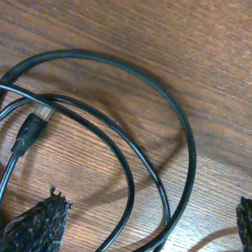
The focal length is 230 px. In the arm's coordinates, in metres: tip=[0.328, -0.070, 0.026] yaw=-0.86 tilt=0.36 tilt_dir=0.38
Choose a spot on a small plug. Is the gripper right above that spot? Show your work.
Small plug: at (30, 130)
Going straight down, the gripper lands at: (147, 180)
Error right in the image ≈ -0.059 m
Error up in the image ≈ 0.030 m
Image right, in the arm's axes = (cos(yaw), sin(yaw)) = (cos(-0.86), sin(-0.86)) = (0.652, -0.758)
Image up, in the arm's axes = (-sin(yaw), cos(yaw)) = (0.758, 0.652)
Move = error right × image right + error up × image up = -0.059 × (0.652, -0.758) + 0.030 × (0.758, 0.652) = (-0.016, 0.064) m
Goal = tip + move = (0.328, -0.070) + (-0.016, 0.064) = (0.312, -0.006) m
Length of the move = √((-0.016)² + 0.064²) = 0.066 m
Lined up (within 0.02 m)? 0.066 ≥ 0.02, so no
